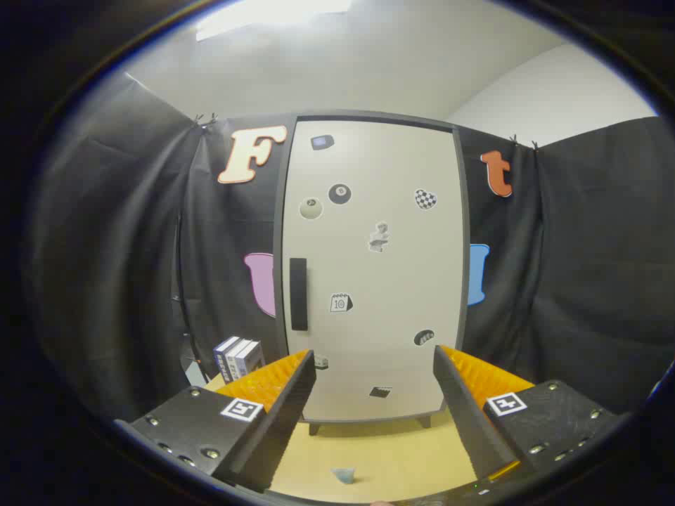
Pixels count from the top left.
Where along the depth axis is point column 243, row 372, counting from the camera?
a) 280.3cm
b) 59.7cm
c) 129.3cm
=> b
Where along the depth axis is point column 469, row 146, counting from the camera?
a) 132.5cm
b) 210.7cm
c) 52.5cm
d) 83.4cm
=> d
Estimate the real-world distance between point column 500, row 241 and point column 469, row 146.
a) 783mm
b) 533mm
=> b
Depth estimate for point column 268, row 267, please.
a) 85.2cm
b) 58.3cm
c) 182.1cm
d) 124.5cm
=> a
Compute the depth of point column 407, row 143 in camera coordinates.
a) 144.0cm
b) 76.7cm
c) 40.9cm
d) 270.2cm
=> c
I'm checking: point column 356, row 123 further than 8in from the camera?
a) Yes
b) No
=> a
